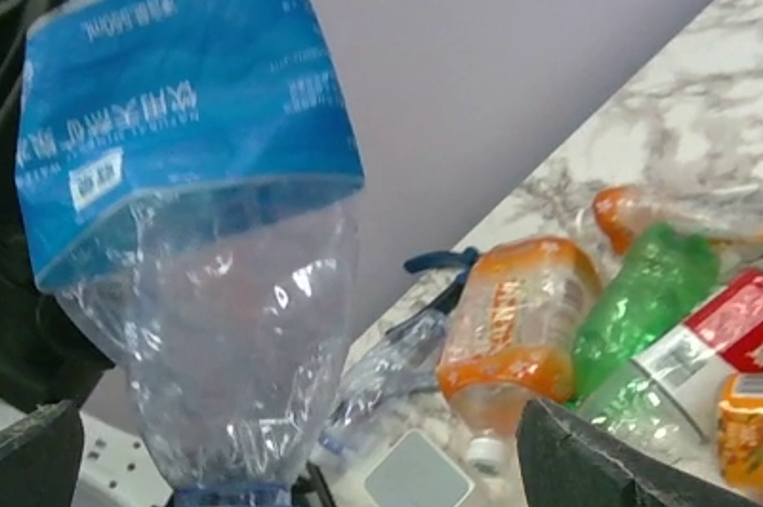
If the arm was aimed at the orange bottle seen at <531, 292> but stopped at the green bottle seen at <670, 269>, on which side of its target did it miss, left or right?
right
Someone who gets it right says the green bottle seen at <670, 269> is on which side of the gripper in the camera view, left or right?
right
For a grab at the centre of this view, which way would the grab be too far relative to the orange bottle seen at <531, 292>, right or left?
left
